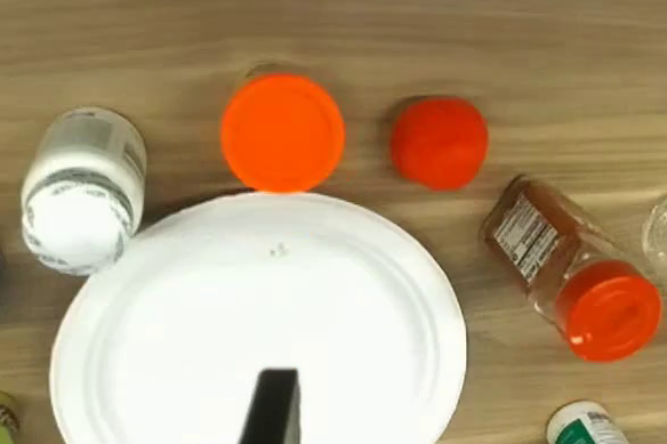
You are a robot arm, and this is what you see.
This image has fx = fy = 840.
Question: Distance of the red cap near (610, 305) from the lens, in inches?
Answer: 13.9 inches

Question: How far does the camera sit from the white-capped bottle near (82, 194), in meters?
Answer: 0.310 meters

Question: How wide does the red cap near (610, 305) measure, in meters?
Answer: 0.042 meters

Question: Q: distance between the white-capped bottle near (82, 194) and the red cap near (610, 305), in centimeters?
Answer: 21.6 centimeters

